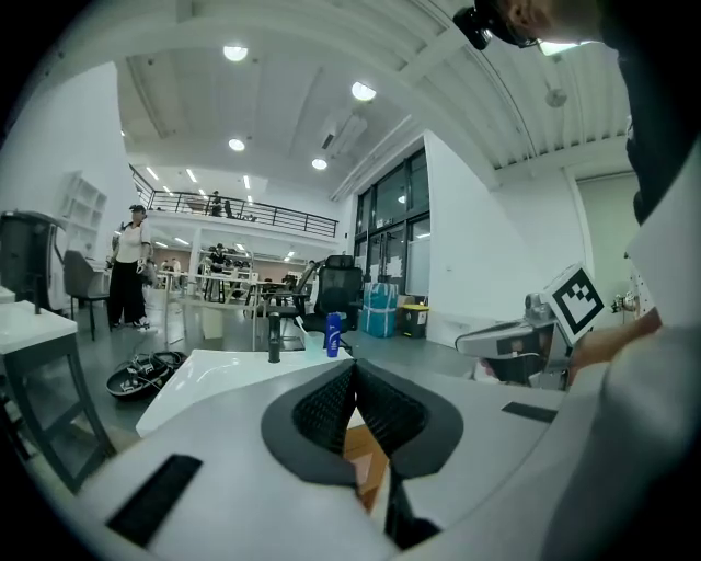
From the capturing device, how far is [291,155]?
4820 millimetres

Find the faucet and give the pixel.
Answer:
(275,343)

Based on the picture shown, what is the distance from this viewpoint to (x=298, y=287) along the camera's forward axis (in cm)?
174.4

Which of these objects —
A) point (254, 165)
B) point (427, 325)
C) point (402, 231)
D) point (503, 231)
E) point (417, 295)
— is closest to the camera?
point (503, 231)

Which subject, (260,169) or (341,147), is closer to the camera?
(341,147)

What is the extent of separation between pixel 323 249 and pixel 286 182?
307.4cm

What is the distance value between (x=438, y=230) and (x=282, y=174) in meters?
5.821

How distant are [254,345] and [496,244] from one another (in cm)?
323.8

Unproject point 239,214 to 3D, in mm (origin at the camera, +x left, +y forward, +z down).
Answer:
(3937, 4938, -2292)

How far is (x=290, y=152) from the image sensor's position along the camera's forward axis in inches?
186.36

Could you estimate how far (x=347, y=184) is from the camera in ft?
18.294

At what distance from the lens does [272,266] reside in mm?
6504

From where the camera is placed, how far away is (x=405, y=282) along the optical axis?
12.209 feet

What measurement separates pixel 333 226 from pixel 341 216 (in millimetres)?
521

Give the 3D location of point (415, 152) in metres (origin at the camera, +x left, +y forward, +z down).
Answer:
(-1.714, 3.637, -3.398)

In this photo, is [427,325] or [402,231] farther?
[402,231]

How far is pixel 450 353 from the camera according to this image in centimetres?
189.6

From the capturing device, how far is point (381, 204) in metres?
4.948
